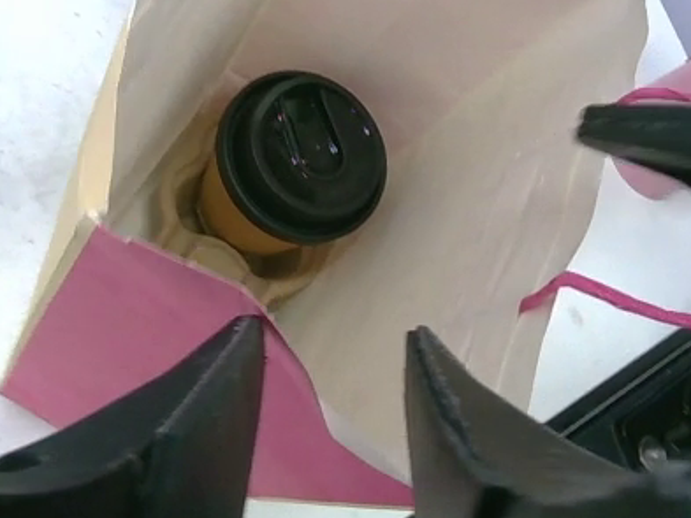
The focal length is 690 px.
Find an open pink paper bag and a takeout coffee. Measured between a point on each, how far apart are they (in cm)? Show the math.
Open pink paper bag: at (465, 92), depth ≈ 32.6 cm
Takeout coffee: at (301, 162), depth ≈ 32.3 cm
Gap across the image ≈ 8.4 cm
Depth gap = 32.6 − 32.3 = 0.3 cm
Distance = √(gap across the image² + depth gap²) = √(8.4² + 0.3²) = 8.4 cm
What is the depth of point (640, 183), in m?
0.63
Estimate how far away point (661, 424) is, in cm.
57.4
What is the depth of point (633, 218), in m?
0.63
